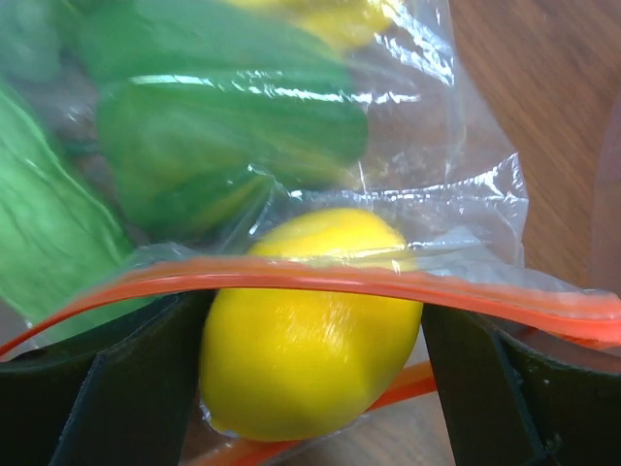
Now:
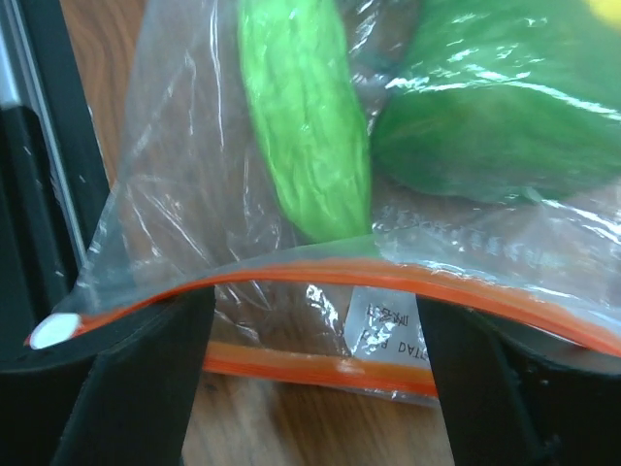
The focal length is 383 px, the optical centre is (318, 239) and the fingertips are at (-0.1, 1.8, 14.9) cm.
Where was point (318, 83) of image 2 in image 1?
[21, 193]
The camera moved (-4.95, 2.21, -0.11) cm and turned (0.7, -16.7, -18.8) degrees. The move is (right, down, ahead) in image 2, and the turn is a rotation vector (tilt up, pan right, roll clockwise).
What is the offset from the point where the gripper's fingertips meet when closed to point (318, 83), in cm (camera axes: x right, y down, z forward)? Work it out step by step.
Match in image 1: (21, 193)
Lens distortion: small
With the camera's turn undone = (21, 193) rotated by (-0.7, 16.7, 18.8) degrees = (193, 141)
Disparity in x = 193 − 318 = -125 px
Pixels from centre = 193 − 318 = -125 px
Depth = (focal length × move right − pixels from centre × move ahead) ÷ disparity = (383 × (-4.95) − (-125) × (-0.11)) ÷ (-125) = (-1895.85 − 13.75) ÷ (-125) = -1909.6 ÷ (-125) = 15.3 cm
Right of the camera = (x − centre x) × depth ÷ focal length = (318 − 318) × 15.3 ÷ 383 = 0.0 cm
Down from the camera = (y − centre y) × depth ÷ focal length = (83 − 239) × 15.3 ÷ 383 = -6.2 cm
From the fingertips = (right, down, depth) − fingertips = (0.0, -6.2, 15.3) − (-0.1, 1.8, 14.9) = (0.1, -8.0, 0.4) cm
Between the fingers? no
